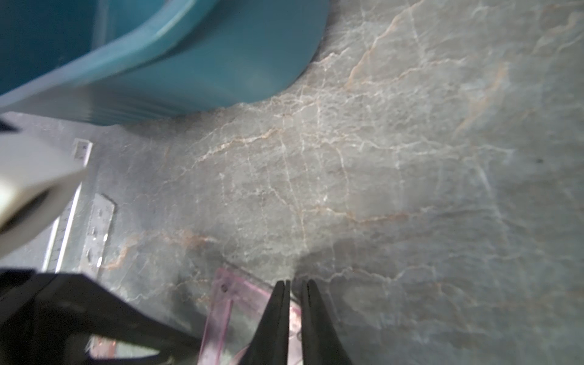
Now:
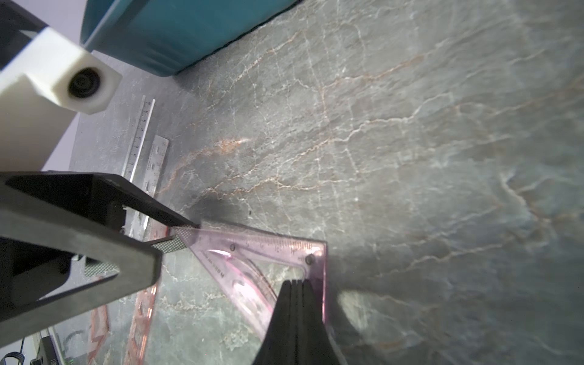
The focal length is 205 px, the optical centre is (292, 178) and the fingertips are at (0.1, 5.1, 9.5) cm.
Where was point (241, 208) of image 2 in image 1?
[210, 321]
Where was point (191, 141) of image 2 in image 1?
[144, 216]
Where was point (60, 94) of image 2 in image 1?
out of view
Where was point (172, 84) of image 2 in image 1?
[114, 131]
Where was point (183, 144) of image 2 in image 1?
[134, 217]
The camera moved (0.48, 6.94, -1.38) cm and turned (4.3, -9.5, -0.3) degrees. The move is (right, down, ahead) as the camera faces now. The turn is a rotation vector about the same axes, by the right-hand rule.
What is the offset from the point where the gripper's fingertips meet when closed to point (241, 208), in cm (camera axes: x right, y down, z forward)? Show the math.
Same point in image 1: (210, 321)
Lens distortion: small
Without the rotation = (210, 321) rotated by (-4.3, 9.5, 0.3) degrees = (243, 336)
Parallax in y = 336 - 208 = 128 px
Pixels from centre = 336 - 178 = 158 px
Depth = (focal length * move down - pixels from centre * move ahead) / parallax = (205 * 6.94 - 158 * (-1.38)) / 128 = (1422.7 - (-218.04)) / 128 = 1640.74 / 128 = 12.8 cm
Right of the camera = (x - centre x) * depth / focal length = (241 - 292) * 12.8 / 205 = -3.2 cm
Down from the camera = (y - centre y) * depth / focal length = (208 - 178) * 12.8 / 205 = 1.9 cm
From the fingertips = (right, down, depth) - fingertips = (-3.2, 1.9, 12.8) - (0.1, 5.1, 9.5) = (-3.3, -3.2, 3.3) cm
If I closed now, would that point be between the fingertips? no
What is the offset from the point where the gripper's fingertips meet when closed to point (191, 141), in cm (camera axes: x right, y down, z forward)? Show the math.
Same point in image 1: (144, 216)
Lens distortion: small
Without the rotation = (144, 216) rotated by (-4.3, 9.5, 0.3) degrees = (189, 227)
Parallax in y = 227 - 141 = 86 px
Pixels from centre = 227 - 178 = 49 px
Depth = (focal length * move down - pixels from centre * move ahead) / parallax = (205 * 6.94 - 49 * (-1.38)) / 86 = (1422.7 - (-67.62)) / 86 = 1490.32 / 86 = 17.3 cm
Right of the camera ≈ -8.5 cm
Down from the camera ≈ -2.9 cm
From the fingertips = (right, down, depth) - fingertips = (-8.5, -2.9, 17.3) - (0.1, 5.1, 9.5) = (-8.6, -8.0, 7.8) cm
If I closed now, would that point be between the fingertips? no
